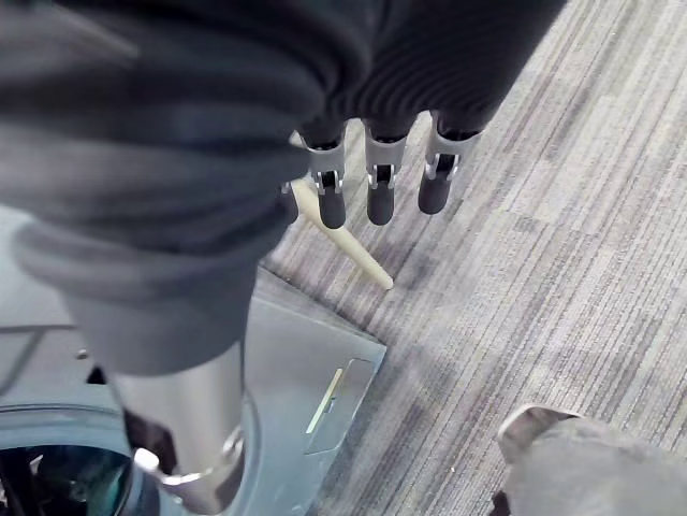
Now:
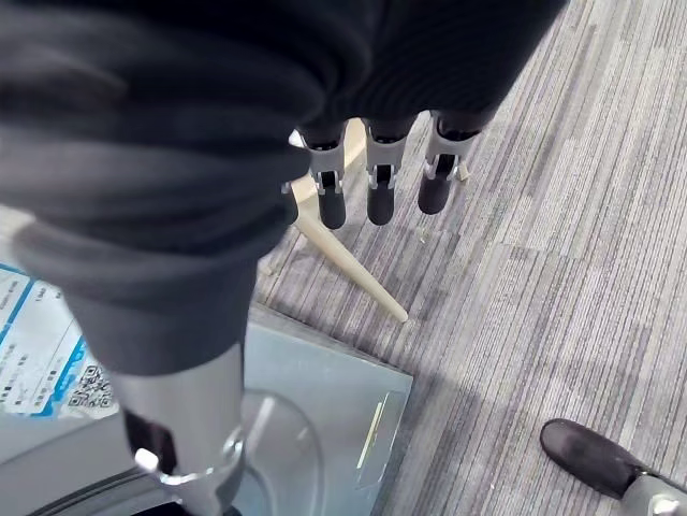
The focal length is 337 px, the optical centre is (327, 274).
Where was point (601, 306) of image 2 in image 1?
[607, 291]
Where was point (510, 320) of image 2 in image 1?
[501, 297]
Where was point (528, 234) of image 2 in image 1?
[539, 204]
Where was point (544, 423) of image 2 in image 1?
[520, 410]
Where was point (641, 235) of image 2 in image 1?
[670, 214]
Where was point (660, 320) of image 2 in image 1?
[673, 314]
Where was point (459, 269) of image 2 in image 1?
[456, 237]
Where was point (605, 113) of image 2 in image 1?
[653, 67]
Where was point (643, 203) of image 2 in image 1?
[679, 176]
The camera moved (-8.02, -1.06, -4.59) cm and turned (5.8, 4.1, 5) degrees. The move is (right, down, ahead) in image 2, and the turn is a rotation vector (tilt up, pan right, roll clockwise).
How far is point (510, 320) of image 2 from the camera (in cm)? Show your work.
Same point in image 1: (501, 297)
Lens distortion: small
With the camera's turn undone = (501, 297) rotated by (-5.8, -4.1, -5) degrees = (476, 316)
Parallax in x = 476 − 510 = -34 px
Pixels from centre = 476 − 327 = 149 px
Depth = (focal length × move right − pixels from centre × move ahead) / parallax = (337 × (-8.02) − 149 × (-4.59)) / (-34) = (-2702.74 − (-683.91)) / (-34) = -2018.83 / (-34) = 59.4 cm
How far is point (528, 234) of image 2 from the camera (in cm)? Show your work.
Same point in image 1: (539, 204)
Lens distortion: small
With the camera's turn undone = (539, 204) rotated by (-5.8, -4.1, -5) degrees = (498, 225)
Parallax in x = 498 − 528 = -30 px
Pixels from centre = 498 − 327 = 171 px
Depth = (focal length × move right − pixels from centre × move ahead) / parallax = (337 × (-8.02) − 171 × (-4.59)) / (-30) = (-2702.74 − (-784.89)) / (-30) = -1917.85 / (-30) = 63.9 cm
